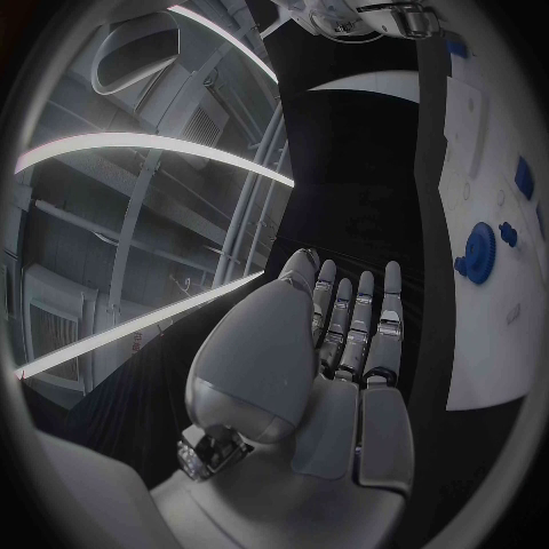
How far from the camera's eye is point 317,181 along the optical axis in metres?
1.62

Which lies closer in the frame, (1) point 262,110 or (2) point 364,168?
(2) point 364,168

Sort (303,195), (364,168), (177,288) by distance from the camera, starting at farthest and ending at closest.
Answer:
(177,288)
(303,195)
(364,168)

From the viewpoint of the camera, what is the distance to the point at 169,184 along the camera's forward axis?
1.75 metres

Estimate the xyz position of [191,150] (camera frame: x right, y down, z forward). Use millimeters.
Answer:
(-794, -940, 1145)

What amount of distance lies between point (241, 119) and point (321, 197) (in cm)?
214.0

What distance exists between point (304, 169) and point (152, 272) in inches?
93.67

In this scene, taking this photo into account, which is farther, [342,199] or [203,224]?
[203,224]

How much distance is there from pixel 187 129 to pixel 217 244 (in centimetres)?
157.4

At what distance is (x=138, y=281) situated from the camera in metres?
1.75

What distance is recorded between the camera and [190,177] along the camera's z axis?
1.96m

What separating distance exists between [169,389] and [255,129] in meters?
3.34

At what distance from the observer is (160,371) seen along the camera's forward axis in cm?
61.1

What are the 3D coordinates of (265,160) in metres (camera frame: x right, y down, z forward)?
(-0.181, -1.584, 2.386)

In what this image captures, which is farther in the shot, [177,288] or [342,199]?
[177,288]

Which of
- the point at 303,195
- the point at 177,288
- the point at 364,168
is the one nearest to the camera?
the point at 364,168

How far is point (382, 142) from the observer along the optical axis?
0.88 meters

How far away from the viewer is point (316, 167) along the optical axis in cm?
148.1

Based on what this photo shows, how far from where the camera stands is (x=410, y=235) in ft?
3.02

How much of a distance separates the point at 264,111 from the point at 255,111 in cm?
21.7

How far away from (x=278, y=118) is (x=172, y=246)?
2533 millimetres

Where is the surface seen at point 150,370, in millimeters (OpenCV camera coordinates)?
(-657, 393, 593)

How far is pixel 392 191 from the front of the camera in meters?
1.10
